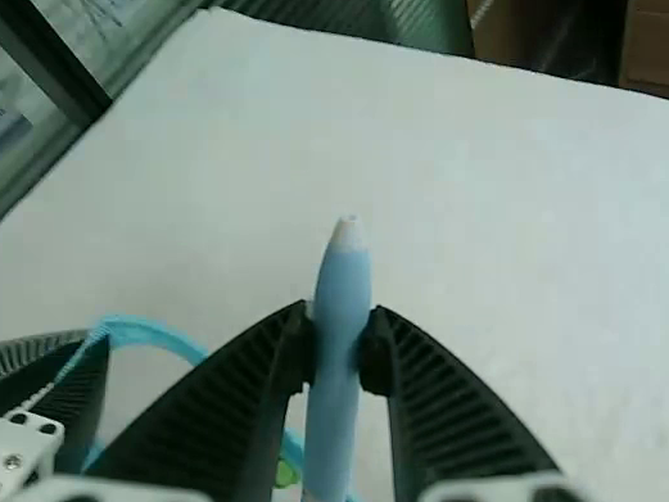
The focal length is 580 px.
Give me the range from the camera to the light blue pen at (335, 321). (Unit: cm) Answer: Maybe 12.9 cm.
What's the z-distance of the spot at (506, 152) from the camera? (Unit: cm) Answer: It's about 48.4 cm away.
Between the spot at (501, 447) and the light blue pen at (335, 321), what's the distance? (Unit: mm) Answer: It's about 50 mm.
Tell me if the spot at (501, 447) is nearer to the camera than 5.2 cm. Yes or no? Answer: No
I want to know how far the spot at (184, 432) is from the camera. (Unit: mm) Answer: 93 mm or so.
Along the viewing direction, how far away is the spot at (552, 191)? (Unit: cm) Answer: About 45.0 cm from the camera.
